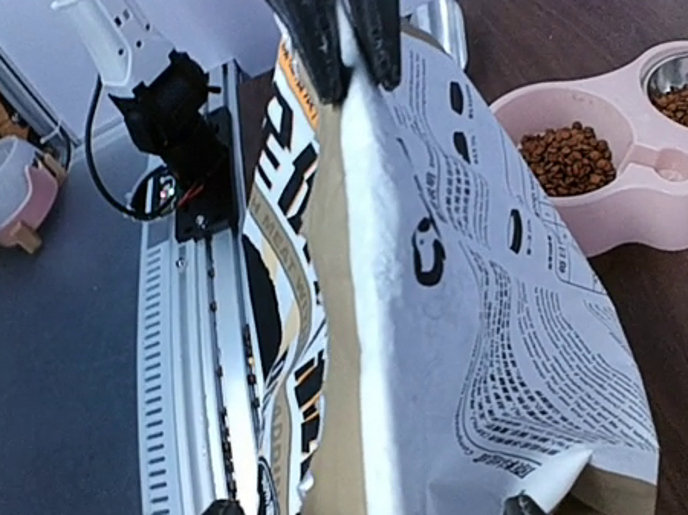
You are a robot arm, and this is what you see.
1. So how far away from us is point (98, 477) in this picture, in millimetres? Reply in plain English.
As far as I can tell, point (98, 477) is 389 millimetres from the camera.
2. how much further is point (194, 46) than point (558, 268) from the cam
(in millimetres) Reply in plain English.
From the camera, point (194, 46) is more distant than point (558, 268) by 447 millimetres.
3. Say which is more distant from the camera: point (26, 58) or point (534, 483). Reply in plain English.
Out of point (26, 58) and point (534, 483), the one further from the camera is point (26, 58).
